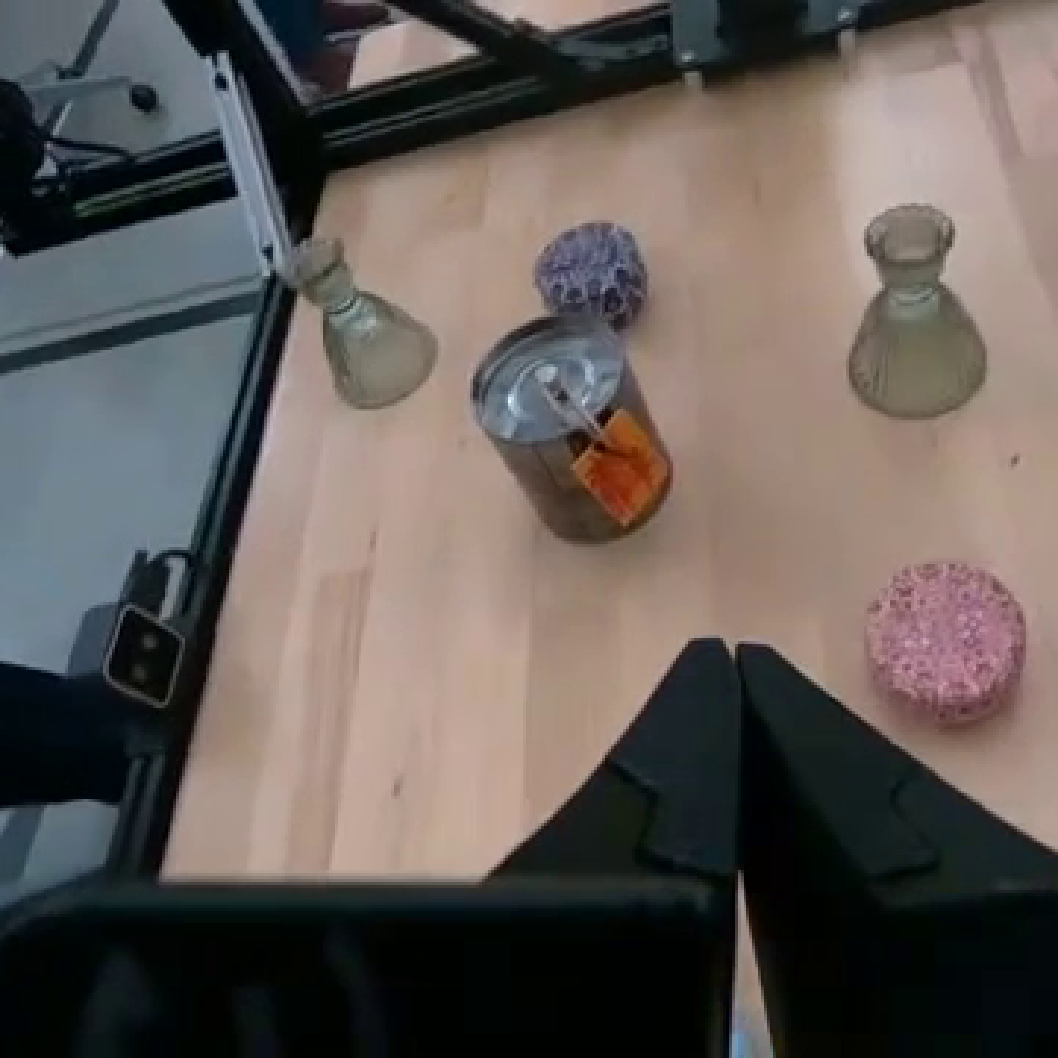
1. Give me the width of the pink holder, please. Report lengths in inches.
My estimate is 2.3 inches.
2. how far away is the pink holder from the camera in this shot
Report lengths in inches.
Approximately 14.7 inches.
